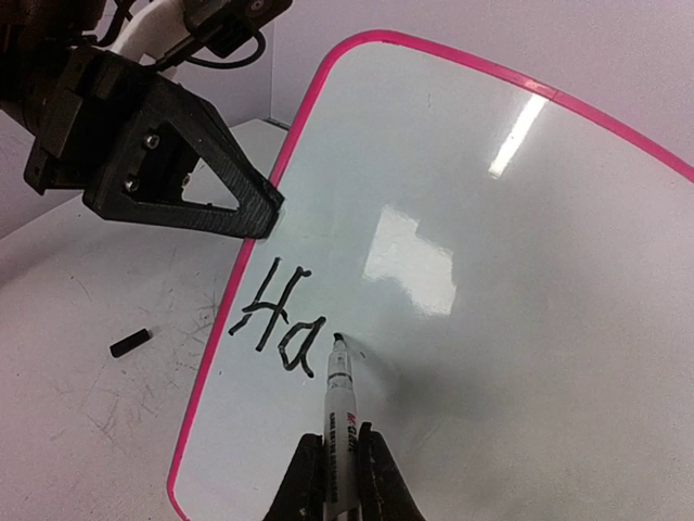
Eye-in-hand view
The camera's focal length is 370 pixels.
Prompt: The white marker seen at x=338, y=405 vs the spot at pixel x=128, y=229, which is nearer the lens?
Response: The white marker seen at x=338, y=405

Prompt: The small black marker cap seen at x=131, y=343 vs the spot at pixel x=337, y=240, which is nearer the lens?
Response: The spot at pixel x=337, y=240

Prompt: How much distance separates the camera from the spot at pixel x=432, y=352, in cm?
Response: 13.5 cm

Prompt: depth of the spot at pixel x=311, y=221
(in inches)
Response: 5.8 in

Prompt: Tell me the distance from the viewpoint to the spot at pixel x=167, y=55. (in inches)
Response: 6.0 in

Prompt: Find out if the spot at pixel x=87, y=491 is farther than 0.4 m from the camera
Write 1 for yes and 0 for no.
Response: 0

